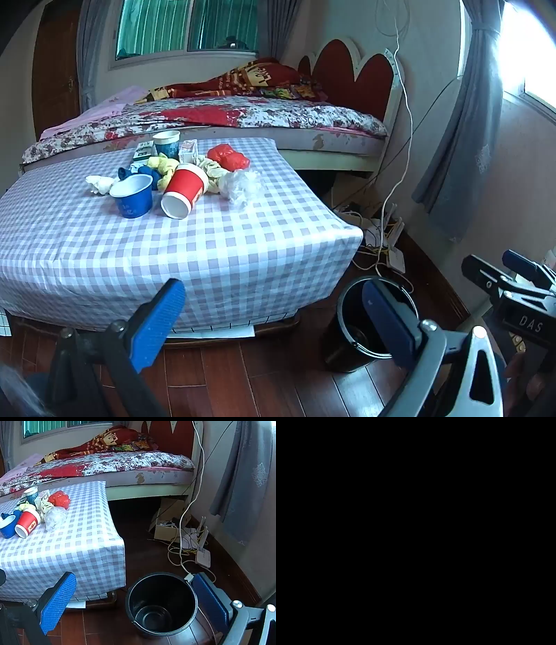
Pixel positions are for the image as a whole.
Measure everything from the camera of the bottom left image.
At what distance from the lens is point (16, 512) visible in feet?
1.292

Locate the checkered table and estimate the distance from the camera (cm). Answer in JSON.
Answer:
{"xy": [78, 540], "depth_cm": 34.0}

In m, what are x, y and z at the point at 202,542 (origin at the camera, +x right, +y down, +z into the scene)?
(0.439, 0.065, 0.897)

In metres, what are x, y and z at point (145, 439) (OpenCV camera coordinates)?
(0.100, -1.112, 1.407)

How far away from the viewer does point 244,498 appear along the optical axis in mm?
477

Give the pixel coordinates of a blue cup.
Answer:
[7, 527]

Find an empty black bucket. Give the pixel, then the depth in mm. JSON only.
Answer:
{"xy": [161, 606], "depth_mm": 601}

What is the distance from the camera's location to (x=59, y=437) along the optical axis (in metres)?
1.554

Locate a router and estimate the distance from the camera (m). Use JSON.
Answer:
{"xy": [203, 556], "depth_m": 0.846}

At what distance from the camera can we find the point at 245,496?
0.468 m

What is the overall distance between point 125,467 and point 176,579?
0.701 meters

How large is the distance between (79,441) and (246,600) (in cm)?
263.4

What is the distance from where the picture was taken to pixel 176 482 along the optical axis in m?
0.972

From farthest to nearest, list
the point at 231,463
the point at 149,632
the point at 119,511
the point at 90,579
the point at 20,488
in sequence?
1. the point at 119,511
2. the point at 20,488
3. the point at 231,463
4. the point at 90,579
5. the point at 149,632

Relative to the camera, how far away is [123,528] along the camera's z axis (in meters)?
1.121

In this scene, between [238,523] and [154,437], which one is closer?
[238,523]

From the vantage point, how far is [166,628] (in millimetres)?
526

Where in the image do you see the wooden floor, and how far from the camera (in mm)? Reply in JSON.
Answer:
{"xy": [110, 638], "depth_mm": 487}

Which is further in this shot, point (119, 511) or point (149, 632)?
point (119, 511)

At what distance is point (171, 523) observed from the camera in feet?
3.600

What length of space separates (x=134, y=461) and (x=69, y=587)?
2.938 feet

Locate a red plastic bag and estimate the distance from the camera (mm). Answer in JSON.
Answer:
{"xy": [60, 499], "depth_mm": 456}

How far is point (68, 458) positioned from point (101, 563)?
1359 mm
